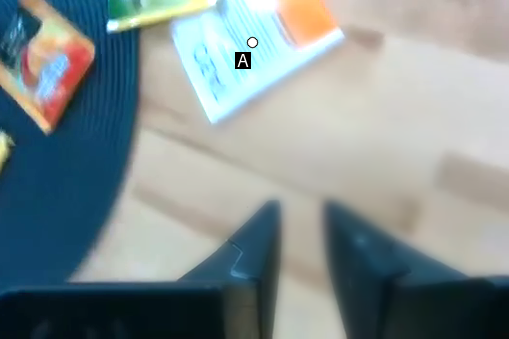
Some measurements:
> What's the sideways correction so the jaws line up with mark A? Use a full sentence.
I need to move sideways to line up with mark A, and the move is 1 in to the left.
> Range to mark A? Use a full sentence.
As far as I can tell, mark A is 7 in from the camera.
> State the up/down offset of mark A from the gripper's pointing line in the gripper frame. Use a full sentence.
The end-effector-frame vertical offset from the gripper line to mark A comes out to 2 in up.
